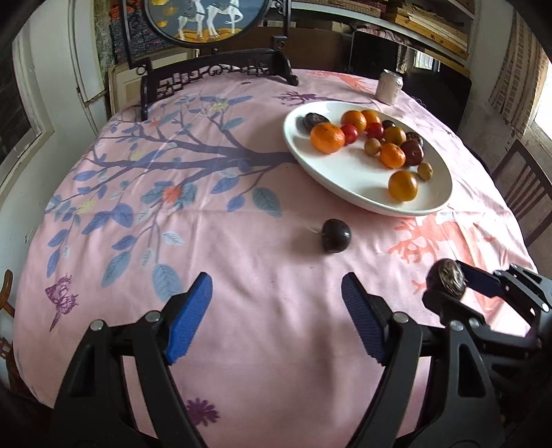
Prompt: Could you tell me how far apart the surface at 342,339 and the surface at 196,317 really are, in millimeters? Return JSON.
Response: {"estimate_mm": 114}

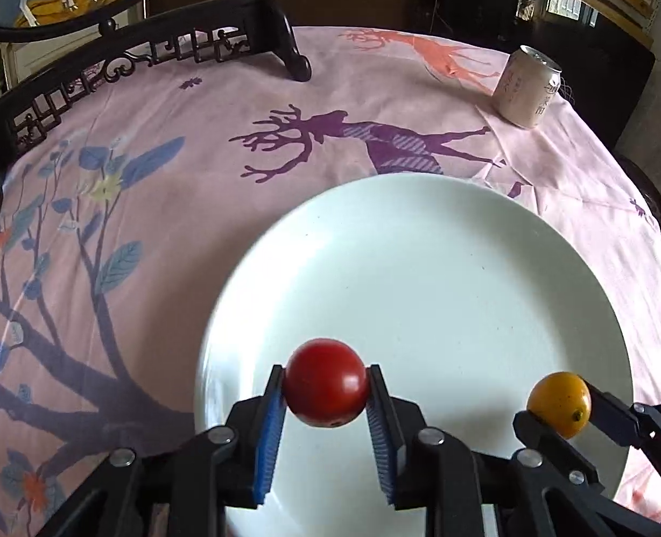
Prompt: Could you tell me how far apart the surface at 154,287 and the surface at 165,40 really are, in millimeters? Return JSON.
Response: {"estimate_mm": 276}

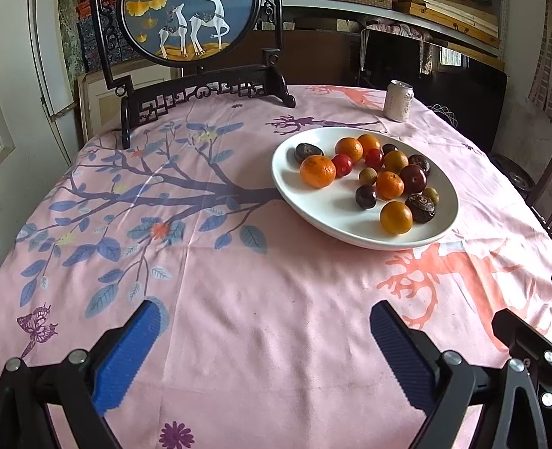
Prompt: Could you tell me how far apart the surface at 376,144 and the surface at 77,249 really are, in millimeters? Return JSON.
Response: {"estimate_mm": 442}

